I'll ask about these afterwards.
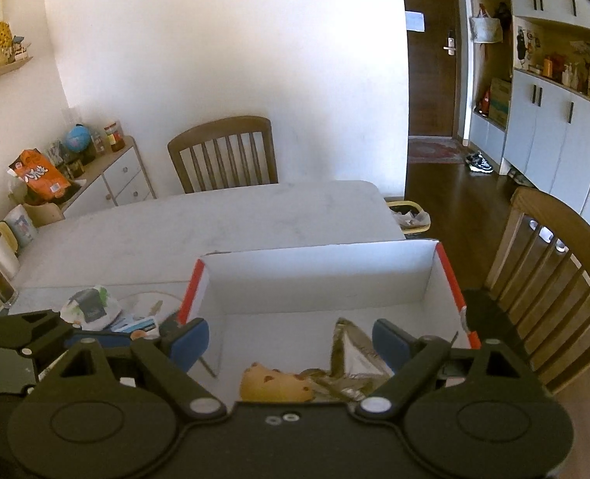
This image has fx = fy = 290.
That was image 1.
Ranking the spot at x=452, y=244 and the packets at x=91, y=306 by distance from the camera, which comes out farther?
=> The spot at x=452, y=244.
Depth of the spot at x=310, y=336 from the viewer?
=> ~0.35 metres.
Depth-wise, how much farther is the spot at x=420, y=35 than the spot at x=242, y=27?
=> ~1.15 metres.
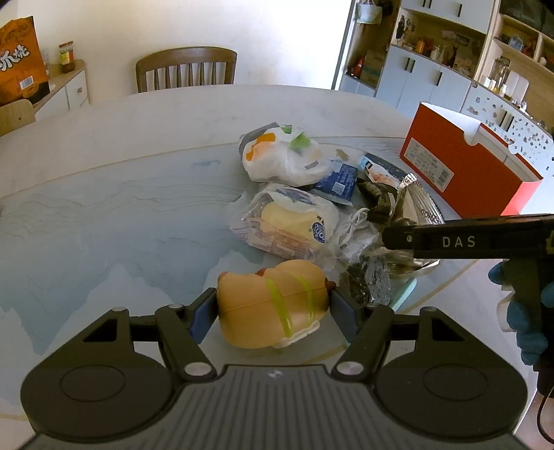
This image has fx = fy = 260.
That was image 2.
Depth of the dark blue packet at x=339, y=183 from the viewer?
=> ~0.29 metres.
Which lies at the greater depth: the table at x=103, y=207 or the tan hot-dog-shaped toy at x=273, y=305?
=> The table.
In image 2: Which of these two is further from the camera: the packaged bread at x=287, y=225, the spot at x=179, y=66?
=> The spot at x=179, y=66.
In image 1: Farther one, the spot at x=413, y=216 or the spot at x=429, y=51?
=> The spot at x=429, y=51.
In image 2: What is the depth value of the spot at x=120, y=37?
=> ~0.72 metres.
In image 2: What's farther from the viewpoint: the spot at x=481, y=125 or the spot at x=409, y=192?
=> The spot at x=481, y=125.
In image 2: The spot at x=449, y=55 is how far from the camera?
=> ~1.63 metres.
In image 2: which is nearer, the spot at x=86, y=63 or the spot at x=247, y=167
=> The spot at x=247, y=167.
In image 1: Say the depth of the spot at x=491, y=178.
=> ~2.07 metres.
